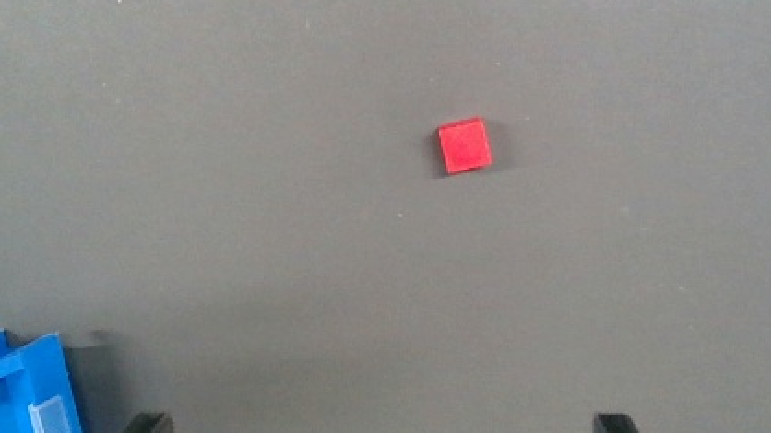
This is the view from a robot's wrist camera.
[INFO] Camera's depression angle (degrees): 78°
